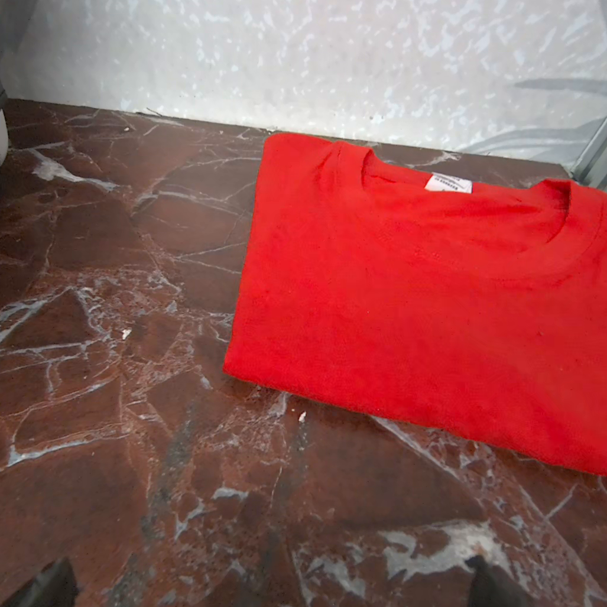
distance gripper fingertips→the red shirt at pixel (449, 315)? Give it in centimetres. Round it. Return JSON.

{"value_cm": 18}

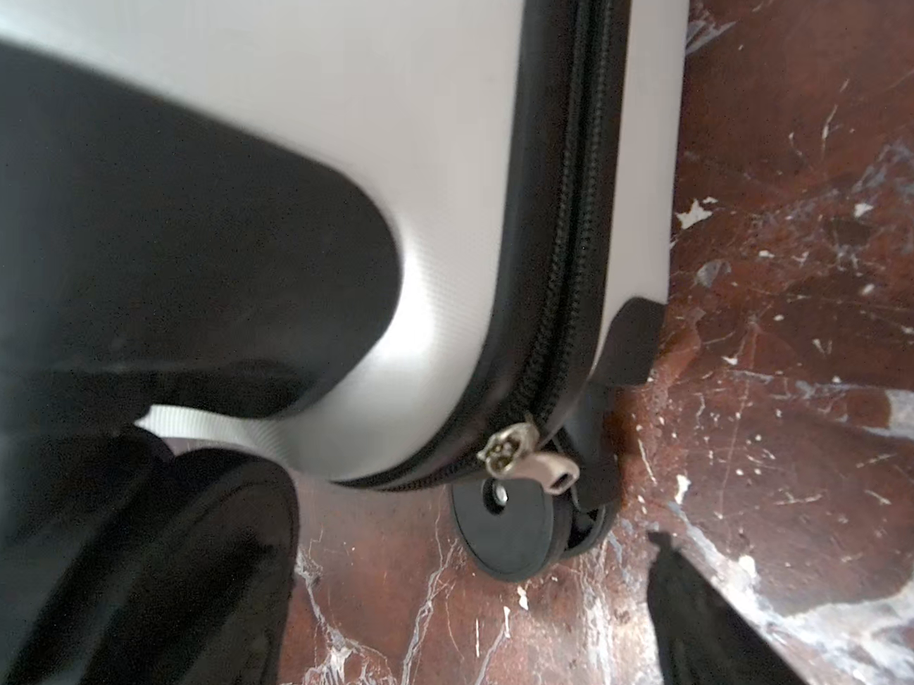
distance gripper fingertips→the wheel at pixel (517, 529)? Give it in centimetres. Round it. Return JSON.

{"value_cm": 9}

